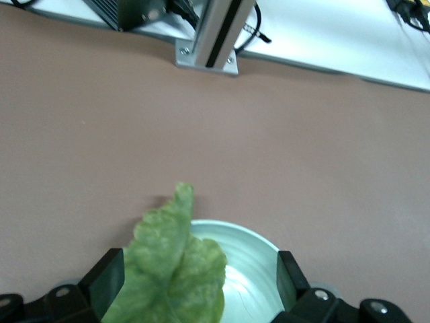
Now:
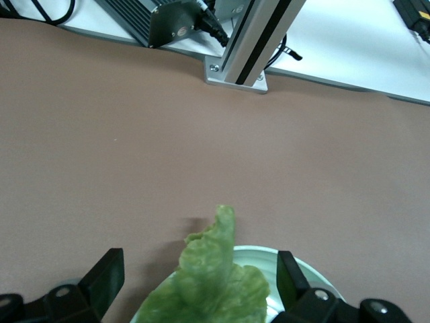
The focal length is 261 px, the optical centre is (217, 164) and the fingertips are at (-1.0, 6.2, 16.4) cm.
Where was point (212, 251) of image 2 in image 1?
[168, 224]
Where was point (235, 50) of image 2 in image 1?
[202, 34]
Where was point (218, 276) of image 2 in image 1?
[173, 247]
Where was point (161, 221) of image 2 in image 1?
[126, 199]
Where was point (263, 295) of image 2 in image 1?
[221, 265]
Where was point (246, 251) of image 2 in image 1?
[207, 225]
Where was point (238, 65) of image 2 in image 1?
[206, 49]
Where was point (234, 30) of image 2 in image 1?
[201, 14]
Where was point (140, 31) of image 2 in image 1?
[109, 14]
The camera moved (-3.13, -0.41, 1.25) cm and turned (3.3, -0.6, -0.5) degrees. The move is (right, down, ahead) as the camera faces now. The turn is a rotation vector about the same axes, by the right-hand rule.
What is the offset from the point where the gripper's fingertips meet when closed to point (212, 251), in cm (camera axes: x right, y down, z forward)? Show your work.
Match in image 1: (168, 224)
Lens distortion: small
Without the rotation = (168, 224) rotated by (-3.3, 0.6, 0.5) degrees = (170, 239)
Parallax in x = 170 - 212 = -42 px
Pixels from centre = 170 - 217 = -47 px
Depth = (focal length × move right - pixels from centre × move ahead) / parallax = (261 × (-3.13) - (-47) × 1.25) / (-42) = (-816.93 - (-58.75)) / (-42) = -758.18 / (-42) = 18.1 cm
Right of the camera = (x - centre x) × depth / focal length = (212 - 217) × 18.1 / 261 = -0.3 cm
Down from the camera = (y - centre y) × depth / focal length = (251 - 164) × 18.1 / 261 = 6.0 cm
From the fingertips = (right, down, depth) - fingertips = (-0.3, 6.0, 18.1) - (-1.0, 6.2, 16.4) = (0.7, -0.2, 1.7) cm
Is that point where the fingertips would close? no
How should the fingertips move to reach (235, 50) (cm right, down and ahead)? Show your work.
Match in image 1: (202, 34)
Lens distortion: small
Without the rotation = (202, 34) rotated by (-3.3, 0.6, 0.5) degrees = (206, 52)
Parallax in x = 206 - 235 = -29 px
Pixels from centre = 206 - 217 = -11 px
Depth = (focal length × move right - pixels from centre × move ahead) / parallax = (261 × (-3.13) - (-11) × 1.25) / (-29) = (-816.93 - (-13.75)) / (-29) = -803.18 / (-29) = 27.7 cm
Right of the camera = (x - centre x) × depth / focal length = (235 - 217) × 27.7 / 261 = 1.9 cm
Down from the camera = (y - centre y) × depth / focal length = (50 - 164) × 27.7 / 261 = -12.1 cm
From the fingertips = (right, down, depth) - fingertips = (1.9, -12.1, 27.7) - (-1.0, 6.2, 16.4) = (2.9, -18.3, 11.3) cm
Is that point where the fingertips would close? no
